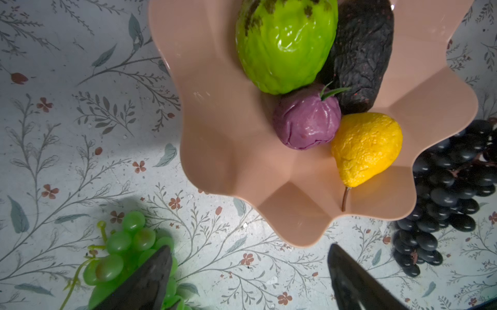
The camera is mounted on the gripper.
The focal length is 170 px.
If the gripper moved right, as seen from its wrist camera, would that carry it toward the dark avocado?
(a) yes (b) no
a
Sliding the camera sideways to get the dark avocado out of the shot quickest, which way should it move, right or left?
(a) left (b) right
a
